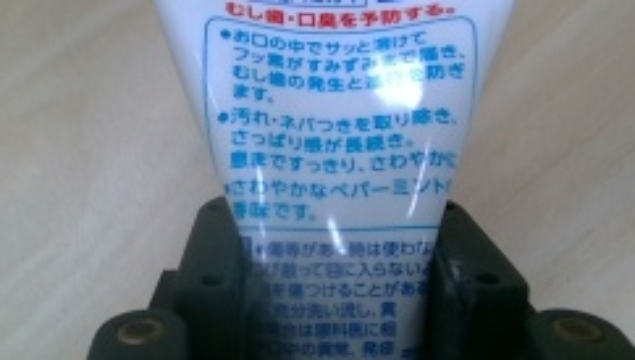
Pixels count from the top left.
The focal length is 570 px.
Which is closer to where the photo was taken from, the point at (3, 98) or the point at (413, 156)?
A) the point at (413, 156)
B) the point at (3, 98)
A
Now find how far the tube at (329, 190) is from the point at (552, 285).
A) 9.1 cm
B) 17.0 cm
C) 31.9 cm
A
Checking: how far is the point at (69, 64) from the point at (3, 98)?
1.8 cm.
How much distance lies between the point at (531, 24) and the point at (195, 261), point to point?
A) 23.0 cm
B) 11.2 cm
B
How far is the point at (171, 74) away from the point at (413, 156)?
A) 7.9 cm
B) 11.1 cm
A
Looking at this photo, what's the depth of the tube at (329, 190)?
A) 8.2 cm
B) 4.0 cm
A
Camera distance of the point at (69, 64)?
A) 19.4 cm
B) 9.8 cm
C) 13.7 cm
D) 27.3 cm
C
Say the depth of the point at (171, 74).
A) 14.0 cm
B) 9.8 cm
A
